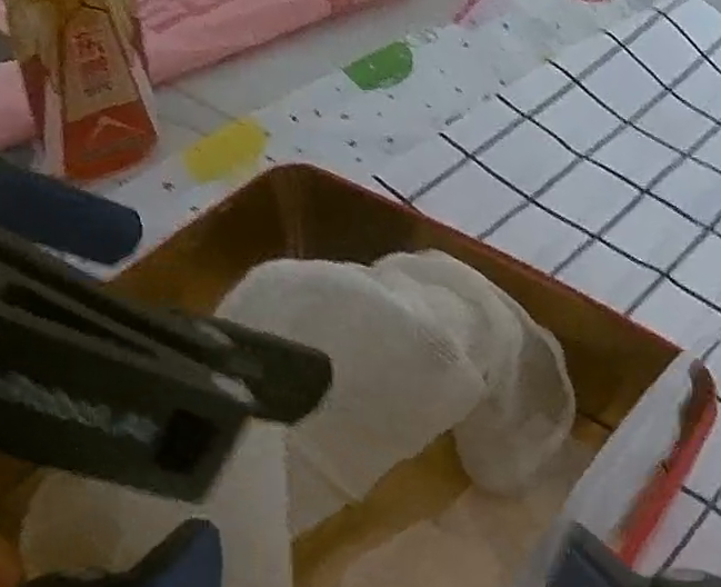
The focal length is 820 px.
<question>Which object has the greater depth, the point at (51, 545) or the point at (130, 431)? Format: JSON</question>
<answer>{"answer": "point at (51, 545)"}</answer>
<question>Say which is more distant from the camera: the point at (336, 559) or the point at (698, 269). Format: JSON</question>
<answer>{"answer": "point at (698, 269)"}</answer>
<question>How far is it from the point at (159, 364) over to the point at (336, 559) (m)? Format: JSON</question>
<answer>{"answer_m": 0.166}</answer>
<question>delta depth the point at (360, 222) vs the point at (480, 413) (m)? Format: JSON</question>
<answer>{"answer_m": 0.055}</answer>
